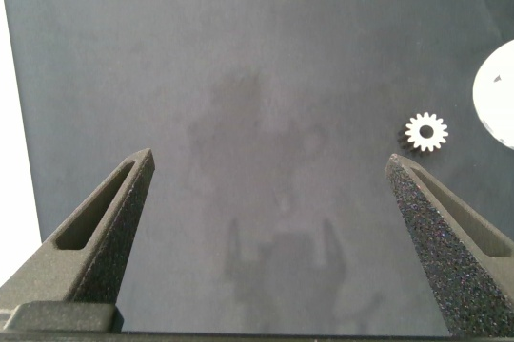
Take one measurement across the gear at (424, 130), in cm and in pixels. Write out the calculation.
True size: about 3.9 cm
Endpoints: (415, 117), (438, 148)
Size in pixels = sqrt((438 - 415)^2 + (148 - 117)^2) = 39 px
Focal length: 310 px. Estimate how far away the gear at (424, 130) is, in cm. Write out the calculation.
Depth = focal length * true size / size in pixels = 310 * 3.9 / 39 = 31.0 cm
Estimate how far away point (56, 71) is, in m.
0.420
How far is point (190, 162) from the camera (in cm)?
37.8
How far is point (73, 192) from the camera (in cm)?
38.8
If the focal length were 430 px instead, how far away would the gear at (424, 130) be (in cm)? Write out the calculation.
Depth = focal length * true size / size in pixels = 430 * 3.9 / 39 = 43.0 cm
